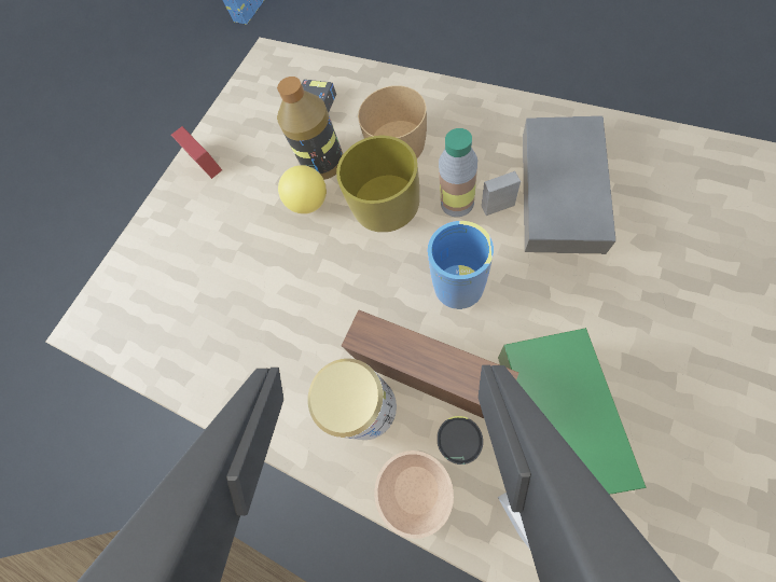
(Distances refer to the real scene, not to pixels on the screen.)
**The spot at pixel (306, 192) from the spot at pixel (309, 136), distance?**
approximately 7 cm

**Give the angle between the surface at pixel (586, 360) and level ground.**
approximately 0°

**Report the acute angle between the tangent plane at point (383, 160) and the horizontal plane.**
approximately 88°

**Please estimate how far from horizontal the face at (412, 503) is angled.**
approximately 0°

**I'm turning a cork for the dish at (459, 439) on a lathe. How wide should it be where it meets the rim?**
approximately 5 cm

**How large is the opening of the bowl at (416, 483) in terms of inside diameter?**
approximately 7 cm

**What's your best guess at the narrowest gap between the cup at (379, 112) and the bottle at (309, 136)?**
approximately 4 cm

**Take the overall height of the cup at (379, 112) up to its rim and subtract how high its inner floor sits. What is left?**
approximately 6 cm

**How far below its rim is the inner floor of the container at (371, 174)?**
approximately 7 cm

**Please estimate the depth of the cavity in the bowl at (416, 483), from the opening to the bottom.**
approximately 3 cm

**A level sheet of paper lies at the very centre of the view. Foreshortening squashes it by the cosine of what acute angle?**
approximately 23°

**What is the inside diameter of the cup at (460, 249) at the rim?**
approximately 6 cm

